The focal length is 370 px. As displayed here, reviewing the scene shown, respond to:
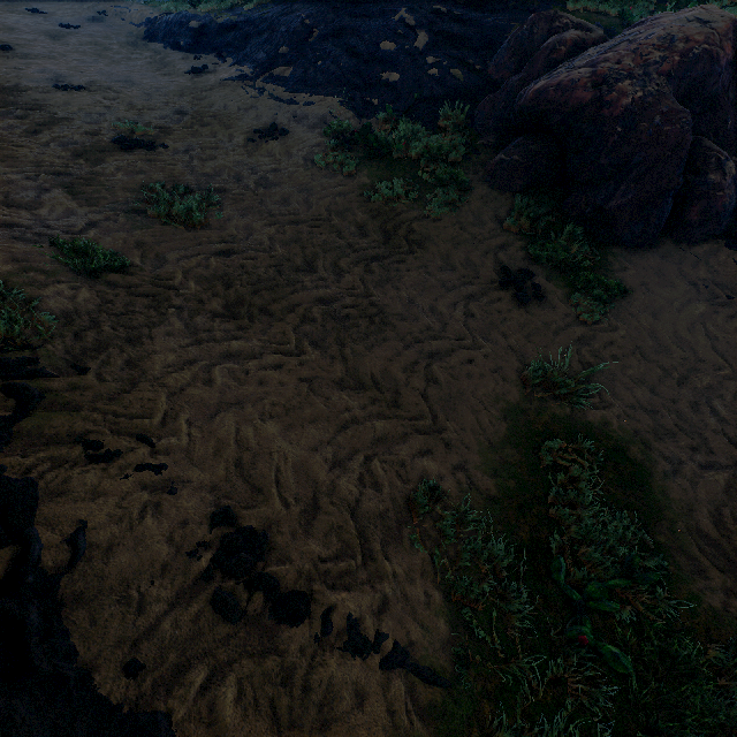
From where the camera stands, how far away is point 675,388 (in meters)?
4.08

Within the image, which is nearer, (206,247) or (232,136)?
(206,247)

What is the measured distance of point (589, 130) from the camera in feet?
18.2

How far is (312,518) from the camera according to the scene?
2062 mm

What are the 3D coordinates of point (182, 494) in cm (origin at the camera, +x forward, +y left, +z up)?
(185, 93, -63)

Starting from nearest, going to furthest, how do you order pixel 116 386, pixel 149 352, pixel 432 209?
pixel 116 386 → pixel 149 352 → pixel 432 209

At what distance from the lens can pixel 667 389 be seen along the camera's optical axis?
405cm

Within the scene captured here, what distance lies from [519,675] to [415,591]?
0.61m

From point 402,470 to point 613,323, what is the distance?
381cm

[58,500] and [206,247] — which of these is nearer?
[58,500]

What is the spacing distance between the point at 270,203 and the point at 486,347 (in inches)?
158

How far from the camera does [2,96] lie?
672 cm

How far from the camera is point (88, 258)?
11.1ft

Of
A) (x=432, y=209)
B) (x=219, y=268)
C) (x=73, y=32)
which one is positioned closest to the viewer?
(x=219, y=268)

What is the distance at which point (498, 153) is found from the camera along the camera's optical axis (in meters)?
7.10

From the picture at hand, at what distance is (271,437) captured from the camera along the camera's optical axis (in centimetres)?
242

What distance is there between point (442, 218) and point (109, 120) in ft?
21.6

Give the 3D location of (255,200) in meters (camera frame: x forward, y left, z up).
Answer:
(5.69, 1.75, 2.59)

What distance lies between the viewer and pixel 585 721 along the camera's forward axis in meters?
1.71

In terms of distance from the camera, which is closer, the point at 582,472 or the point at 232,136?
the point at 582,472

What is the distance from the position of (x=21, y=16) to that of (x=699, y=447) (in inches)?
847

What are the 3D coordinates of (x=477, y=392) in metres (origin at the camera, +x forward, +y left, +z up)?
(3.51, -1.04, -0.23)

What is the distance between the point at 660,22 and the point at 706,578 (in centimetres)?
813
